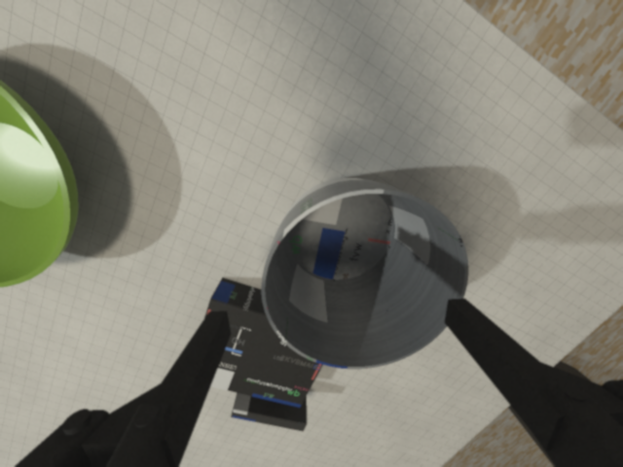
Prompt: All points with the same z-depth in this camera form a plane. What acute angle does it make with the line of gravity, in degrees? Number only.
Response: 69

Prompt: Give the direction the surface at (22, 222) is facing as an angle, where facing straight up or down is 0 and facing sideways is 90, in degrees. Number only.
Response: 37

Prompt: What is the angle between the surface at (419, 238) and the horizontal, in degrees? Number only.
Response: 84

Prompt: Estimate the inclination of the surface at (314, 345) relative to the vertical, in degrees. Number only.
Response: 1

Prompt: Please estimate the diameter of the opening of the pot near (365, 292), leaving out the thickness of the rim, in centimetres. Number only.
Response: 10

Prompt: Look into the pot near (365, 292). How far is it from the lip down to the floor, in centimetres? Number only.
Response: 8

